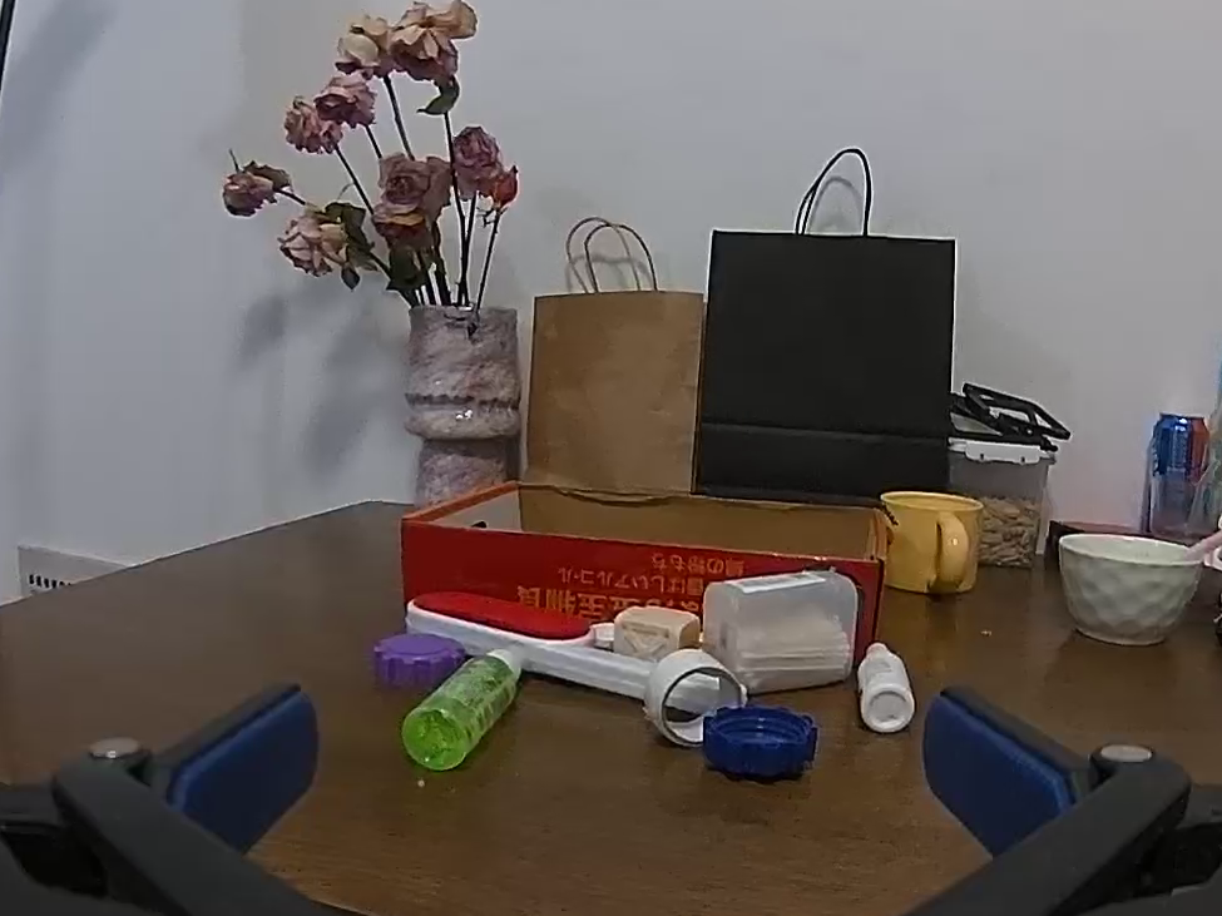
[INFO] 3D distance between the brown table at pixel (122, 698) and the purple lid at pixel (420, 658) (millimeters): 177
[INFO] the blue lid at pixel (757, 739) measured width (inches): 2.1
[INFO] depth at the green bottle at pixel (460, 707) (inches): 16.7
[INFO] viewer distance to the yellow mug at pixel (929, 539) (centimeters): 77.2
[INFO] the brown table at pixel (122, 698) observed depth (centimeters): 45.9
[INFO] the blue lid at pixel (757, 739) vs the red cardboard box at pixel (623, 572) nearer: blue lid
